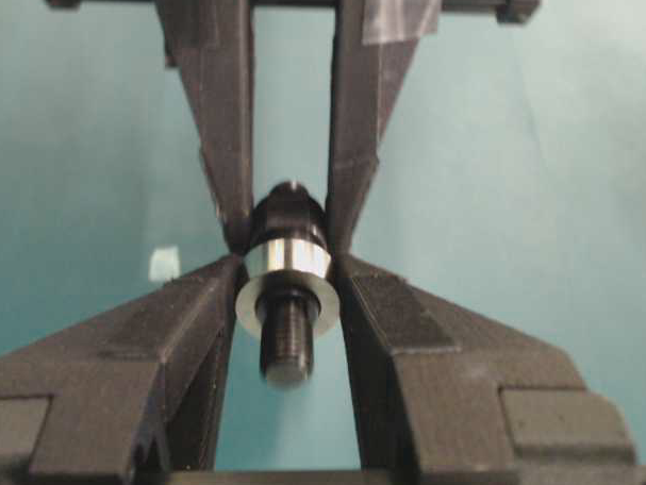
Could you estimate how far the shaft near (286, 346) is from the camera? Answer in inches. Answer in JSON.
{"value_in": 5.2}

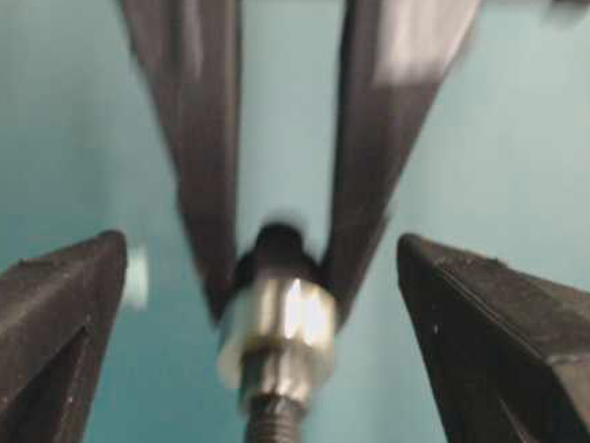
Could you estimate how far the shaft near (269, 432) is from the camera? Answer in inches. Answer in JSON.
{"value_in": 5.6}

